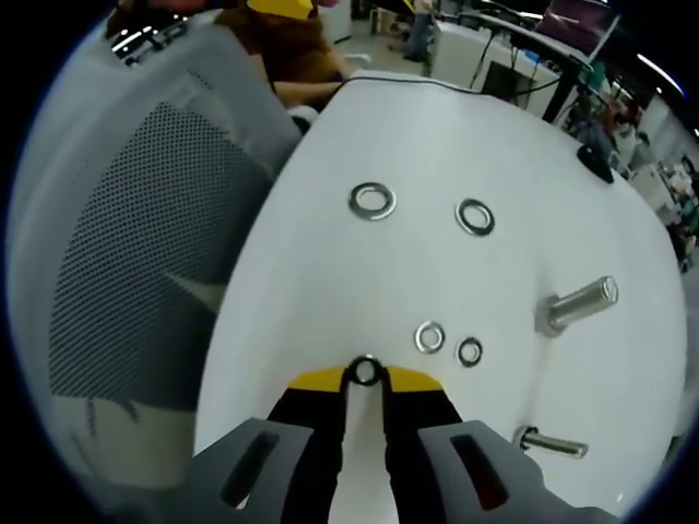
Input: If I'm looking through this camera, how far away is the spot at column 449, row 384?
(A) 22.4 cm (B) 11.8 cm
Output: (B) 11.8 cm
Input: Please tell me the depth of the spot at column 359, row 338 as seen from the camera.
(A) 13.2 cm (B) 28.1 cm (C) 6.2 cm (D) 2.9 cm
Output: (A) 13.2 cm
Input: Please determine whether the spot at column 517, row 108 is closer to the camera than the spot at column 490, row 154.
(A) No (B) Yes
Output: (A) No
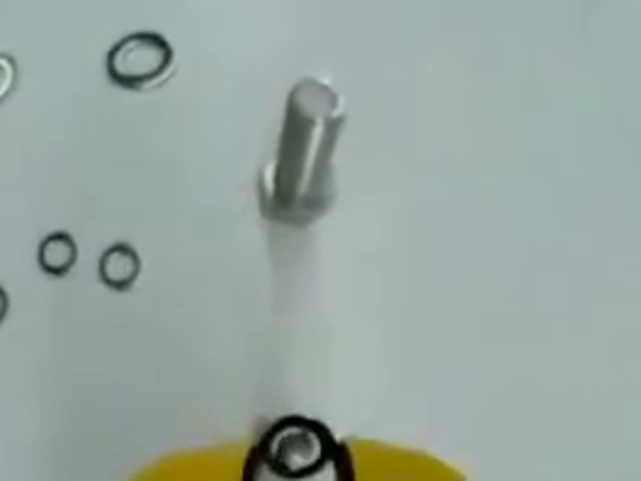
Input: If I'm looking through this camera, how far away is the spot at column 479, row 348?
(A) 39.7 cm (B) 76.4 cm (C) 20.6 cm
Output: (C) 20.6 cm
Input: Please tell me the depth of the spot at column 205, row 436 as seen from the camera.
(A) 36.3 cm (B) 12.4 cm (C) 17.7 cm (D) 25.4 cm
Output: (C) 17.7 cm
